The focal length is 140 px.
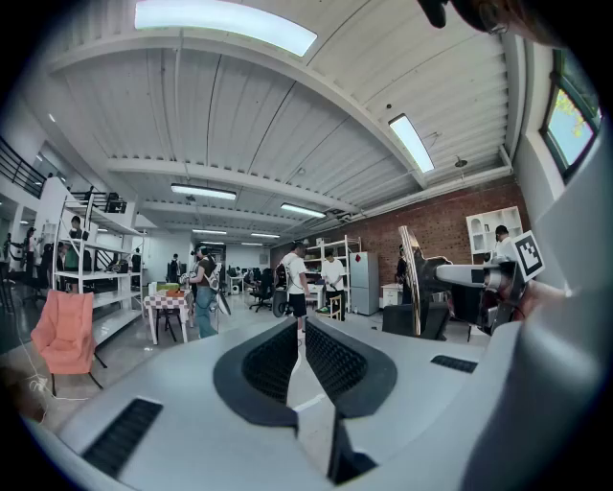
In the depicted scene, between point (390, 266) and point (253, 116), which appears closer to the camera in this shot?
point (253, 116)

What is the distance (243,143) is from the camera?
166.1 cm

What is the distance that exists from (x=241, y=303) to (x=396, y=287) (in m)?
4.274

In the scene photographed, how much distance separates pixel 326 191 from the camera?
310.8cm

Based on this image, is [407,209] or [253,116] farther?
[407,209]

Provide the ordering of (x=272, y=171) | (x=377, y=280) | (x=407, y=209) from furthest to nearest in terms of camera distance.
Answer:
(x=377, y=280) > (x=407, y=209) > (x=272, y=171)

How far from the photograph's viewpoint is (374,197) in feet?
10.833

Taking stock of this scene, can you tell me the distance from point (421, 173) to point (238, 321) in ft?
15.333

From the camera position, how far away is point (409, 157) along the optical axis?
1.715 meters

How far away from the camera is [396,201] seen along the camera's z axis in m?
2.833

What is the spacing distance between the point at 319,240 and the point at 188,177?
3739mm

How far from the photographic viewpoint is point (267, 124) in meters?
1.406

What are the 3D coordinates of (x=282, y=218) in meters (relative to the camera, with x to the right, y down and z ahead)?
(-0.696, -0.922, 4.741)

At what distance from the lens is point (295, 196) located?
285.5 centimetres

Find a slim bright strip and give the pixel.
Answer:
(415,283)

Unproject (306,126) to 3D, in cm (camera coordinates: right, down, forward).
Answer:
(3.9, -146.5, 147.0)

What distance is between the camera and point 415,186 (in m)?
2.670

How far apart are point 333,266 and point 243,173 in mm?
2403
